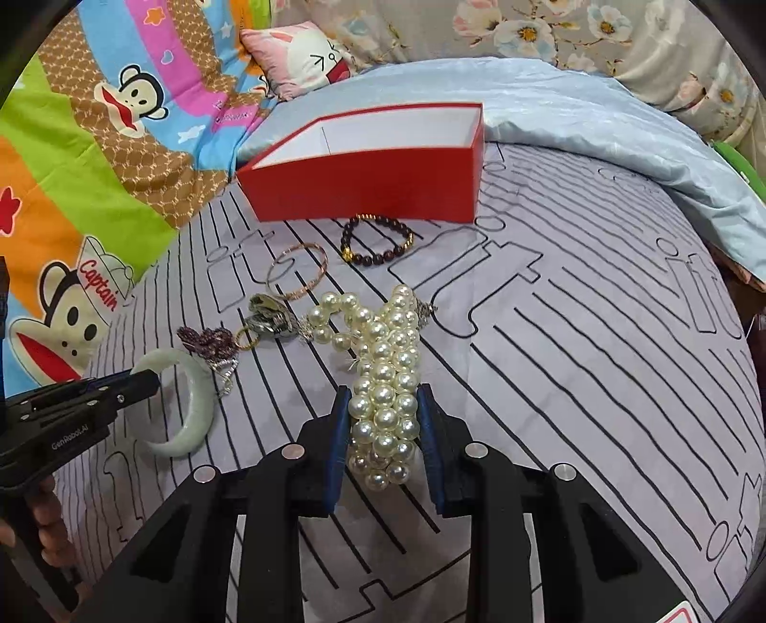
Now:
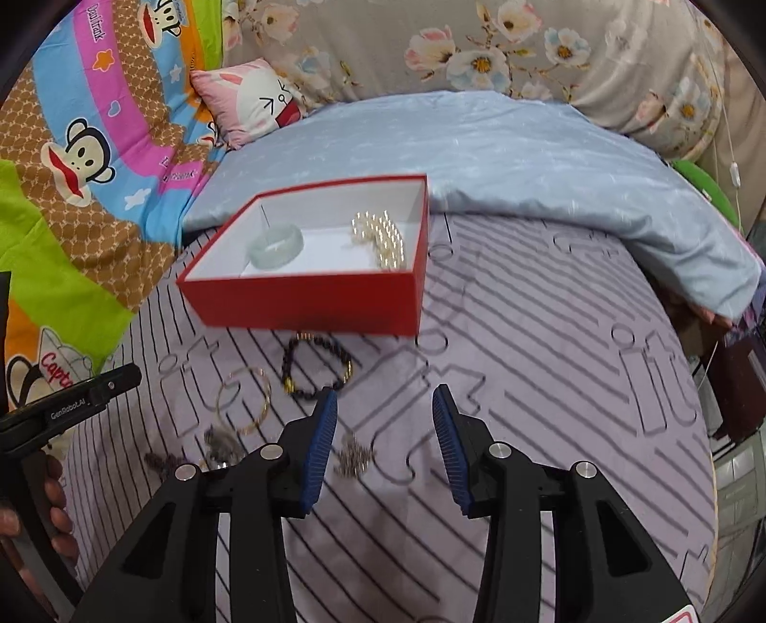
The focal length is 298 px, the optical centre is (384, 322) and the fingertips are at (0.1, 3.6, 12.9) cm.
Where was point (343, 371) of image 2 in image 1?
[404, 241]
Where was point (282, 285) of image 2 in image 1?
[346, 164]
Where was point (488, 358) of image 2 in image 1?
[545, 241]
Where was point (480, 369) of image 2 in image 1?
[537, 248]
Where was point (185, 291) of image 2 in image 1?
[245, 185]
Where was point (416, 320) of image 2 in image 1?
[474, 202]
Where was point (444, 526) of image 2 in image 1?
[510, 386]
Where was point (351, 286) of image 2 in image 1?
[415, 160]
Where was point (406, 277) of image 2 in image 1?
[465, 151]
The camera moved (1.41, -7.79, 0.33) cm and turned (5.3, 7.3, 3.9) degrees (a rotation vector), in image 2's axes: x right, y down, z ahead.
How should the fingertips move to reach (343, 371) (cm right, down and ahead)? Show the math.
Same point in image 1: (404, 241)
Lens distortion: small
Without the rotation = (404, 241) rotated by (-5.3, -7.3, -3.9) degrees = (361, 270)
Shift in y = 270 − 371 = -101 px
Pixels from centre = 270 − 322 = -52 px
Depth = (focal length × move down − pixels from centre × move ahead) ÷ shift = (298 × (-7.79) − (-52) × 0.33) ÷ (-101) = (-2321.42 − (-17.16)) ÷ (-101) = -2304.26 ÷ (-101) = 22.8 cm
Right of the camera = (x − centre x) × depth ÷ focal length = (343 − 384) × 22.8 ÷ 298 = -3.1 cm
Down from the camera = (y − centre y) × depth ÷ focal length = (371 − 322) × 22.8 ÷ 298 = 3.7 cm
Offset = (right, down, depth) − fingertips = (-3.1, 3.7, 22.8) − (0.1, 3.6, 12.9) = (-3.2, 0.1, 9.9) cm
Between the fingers? no
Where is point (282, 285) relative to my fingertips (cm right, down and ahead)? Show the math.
Same point in image 1: (346, 164)
Lens distortion: too large to triangulate
Estimated depth ≈ 21.2 cm
Right of the camera ≈ -7.6 cm
Down from the camera ≈ -2.7 cm
Offset = (right, down, depth) − fingertips = (-7.6, -2.7, 21.2) − (0.1, 3.6, 12.9) = (-7.7, -6.3, 8.3) cm
Between the fingers? no
